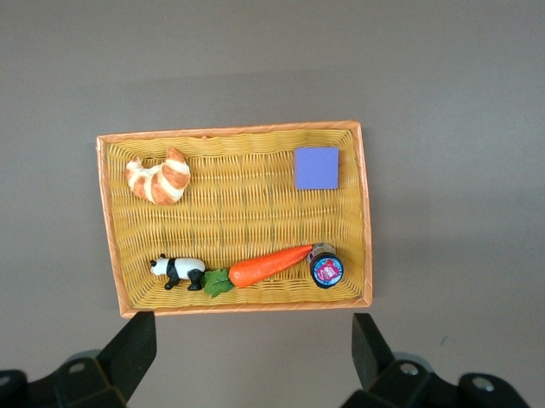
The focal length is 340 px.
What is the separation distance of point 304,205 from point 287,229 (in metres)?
0.05

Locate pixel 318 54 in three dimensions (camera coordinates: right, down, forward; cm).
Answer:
(7.4, -24.1, 53.9)

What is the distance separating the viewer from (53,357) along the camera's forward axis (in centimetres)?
59.5

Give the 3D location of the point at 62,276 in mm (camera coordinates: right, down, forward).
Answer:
(-366, 127, 581)

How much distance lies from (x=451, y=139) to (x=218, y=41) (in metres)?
0.41

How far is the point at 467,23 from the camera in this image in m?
0.53

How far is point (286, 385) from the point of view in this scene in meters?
0.59

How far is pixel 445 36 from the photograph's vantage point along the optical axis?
0.53 metres

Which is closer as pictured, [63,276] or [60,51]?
[60,51]

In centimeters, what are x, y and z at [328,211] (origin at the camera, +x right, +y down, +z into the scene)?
(9.3, 1.3, 55.4)

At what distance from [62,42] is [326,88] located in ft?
1.43

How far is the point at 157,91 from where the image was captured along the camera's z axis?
549mm

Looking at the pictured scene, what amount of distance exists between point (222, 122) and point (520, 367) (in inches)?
26.48

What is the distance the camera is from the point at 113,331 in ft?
1.93

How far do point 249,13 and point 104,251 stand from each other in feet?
1.52

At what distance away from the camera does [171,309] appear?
520mm

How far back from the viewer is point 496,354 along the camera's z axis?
58.3 centimetres

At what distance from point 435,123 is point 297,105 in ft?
0.75

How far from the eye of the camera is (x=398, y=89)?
54.2 cm

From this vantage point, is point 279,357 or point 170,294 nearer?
point 170,294

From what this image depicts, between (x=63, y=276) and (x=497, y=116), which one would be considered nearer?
(x=497, y=116)
